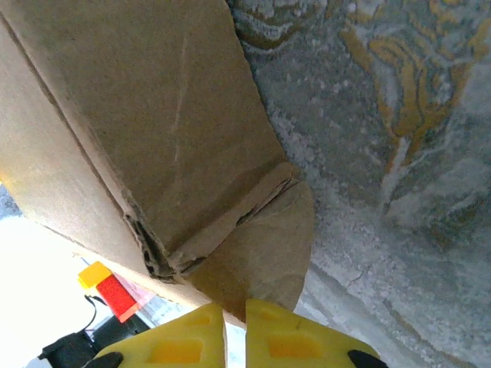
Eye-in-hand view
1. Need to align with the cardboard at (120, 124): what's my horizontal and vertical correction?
Move 2.4 centimetres left and 5.7 centimetres up.
